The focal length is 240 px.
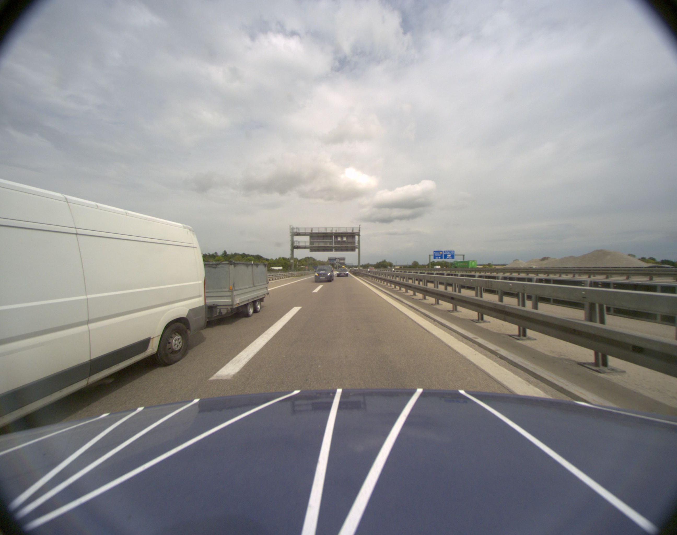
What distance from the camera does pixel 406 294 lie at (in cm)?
1246

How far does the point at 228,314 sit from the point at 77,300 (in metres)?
3.93

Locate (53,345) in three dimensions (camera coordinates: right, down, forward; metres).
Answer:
(-2.77, 0.73, 2.30)

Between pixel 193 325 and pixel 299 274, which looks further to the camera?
pixel 299 274

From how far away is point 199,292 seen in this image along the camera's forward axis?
4.66 m

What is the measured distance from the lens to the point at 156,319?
11.8 feet

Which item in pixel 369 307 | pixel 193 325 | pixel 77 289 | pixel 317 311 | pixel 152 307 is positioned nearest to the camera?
pixel 77 289

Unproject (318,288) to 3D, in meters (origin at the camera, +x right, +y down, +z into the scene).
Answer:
(-1.66, 1.44, 18.80)

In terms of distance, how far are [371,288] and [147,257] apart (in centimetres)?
1529

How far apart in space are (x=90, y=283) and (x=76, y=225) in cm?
66

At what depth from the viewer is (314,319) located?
770cm

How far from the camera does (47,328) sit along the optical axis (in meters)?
2.25

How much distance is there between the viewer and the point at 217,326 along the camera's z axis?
7008 millimetres

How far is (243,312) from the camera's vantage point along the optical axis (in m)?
7.37

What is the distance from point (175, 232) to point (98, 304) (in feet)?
6.33

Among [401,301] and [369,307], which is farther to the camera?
[401,301]

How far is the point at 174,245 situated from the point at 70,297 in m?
1.83

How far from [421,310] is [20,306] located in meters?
8.54

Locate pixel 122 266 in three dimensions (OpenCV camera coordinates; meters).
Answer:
(-2.84, -0.05, 3.11)

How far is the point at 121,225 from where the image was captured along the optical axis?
3.24 m

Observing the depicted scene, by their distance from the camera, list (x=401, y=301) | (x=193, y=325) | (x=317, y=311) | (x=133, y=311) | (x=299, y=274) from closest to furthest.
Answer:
(x=133, y=311)
(x=193, y=325)
(x=317, y=311)
(x=401, y=301)
(x=299, y=274)

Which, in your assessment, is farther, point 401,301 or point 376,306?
point 401,301

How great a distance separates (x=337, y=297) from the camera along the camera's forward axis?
515 inches
